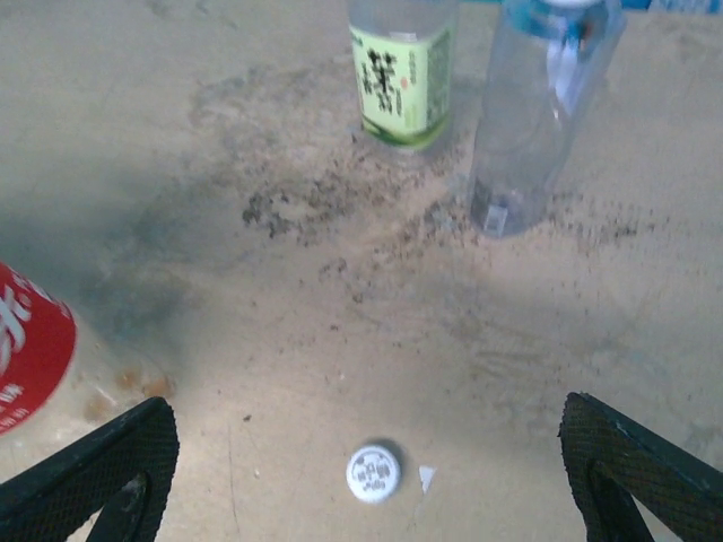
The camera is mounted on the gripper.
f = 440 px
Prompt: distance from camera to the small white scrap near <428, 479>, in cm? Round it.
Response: 25 centimetres.

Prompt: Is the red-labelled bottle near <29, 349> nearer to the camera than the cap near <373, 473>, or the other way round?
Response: The red-labelled bottle.

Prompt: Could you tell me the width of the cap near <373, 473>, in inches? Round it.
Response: 1 inch.

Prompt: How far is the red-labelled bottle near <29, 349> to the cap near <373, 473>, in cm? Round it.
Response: 17 centimetres.

